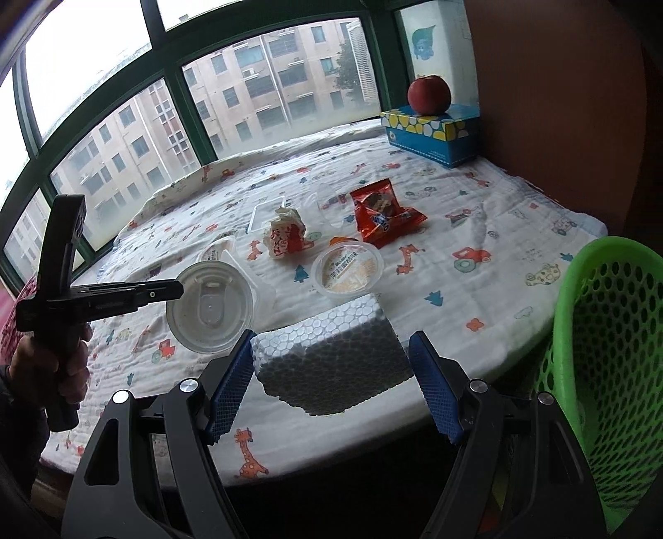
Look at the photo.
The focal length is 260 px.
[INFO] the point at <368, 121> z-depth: 69.2 cm
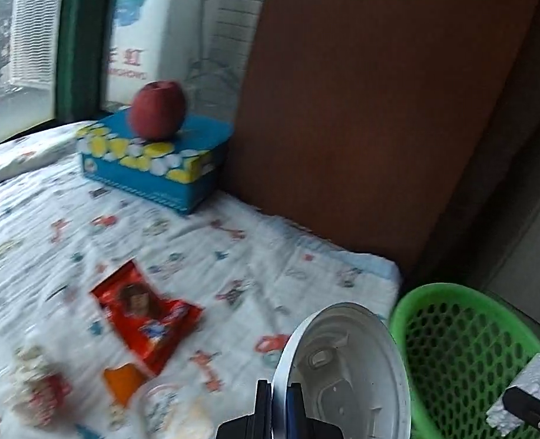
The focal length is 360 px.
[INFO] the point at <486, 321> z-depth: 40.7 cm
